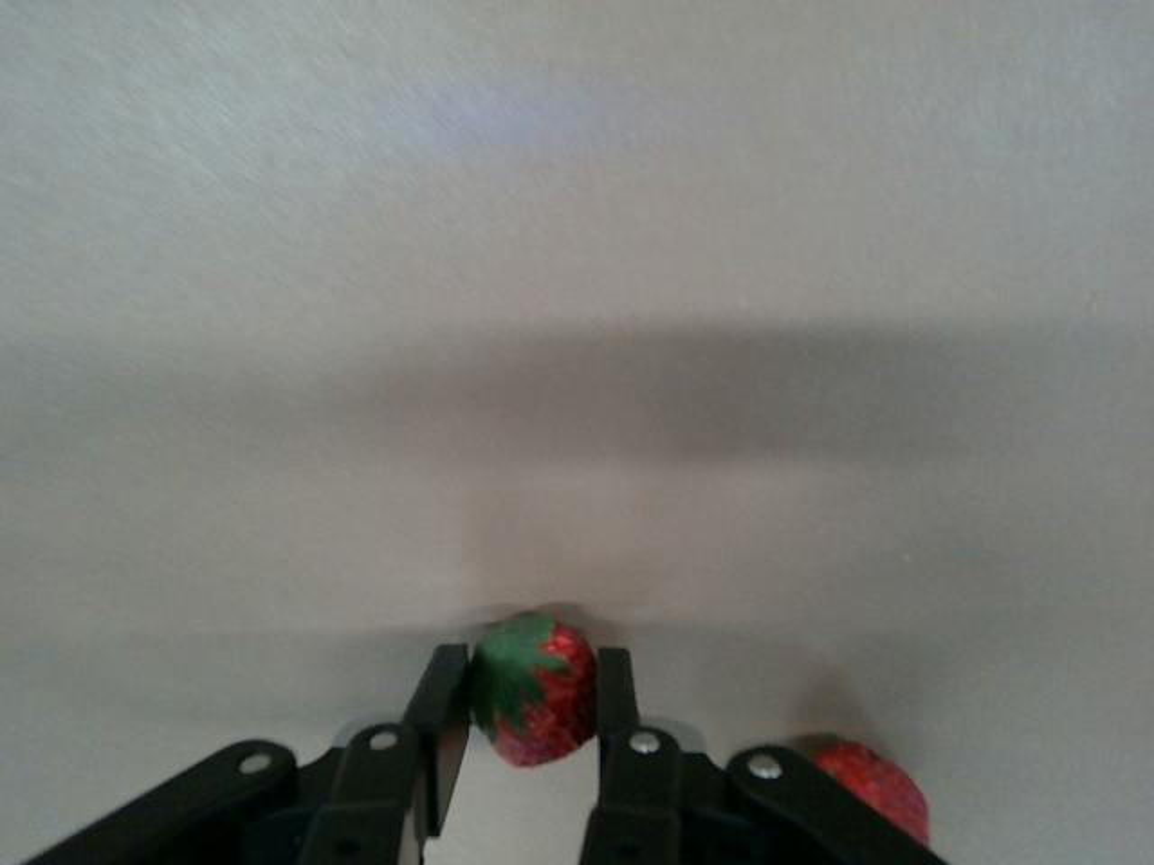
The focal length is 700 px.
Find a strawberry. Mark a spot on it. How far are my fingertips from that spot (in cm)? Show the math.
Where the fingertips would meet: pixel (535, 689), depth ~ 16.4 cm
Strawberry: pixel (534, 665), depth ~ 14.7 cm
Ahead = object depth - fingertip depth = 14.7 - 16.4 = -1.7 cm
Right of the fingertips ~ 0.1 cm
Down from the fingertips ~ -1.1 cm
Distance = sqrt(ahead**2 + right**2 + down**2) = sqrt((-1.7)**2 + 0.1**2 + (-1.1)**2) = 2.0 cm
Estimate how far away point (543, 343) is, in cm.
15.1
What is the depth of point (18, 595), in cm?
16.4
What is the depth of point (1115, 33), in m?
0.14
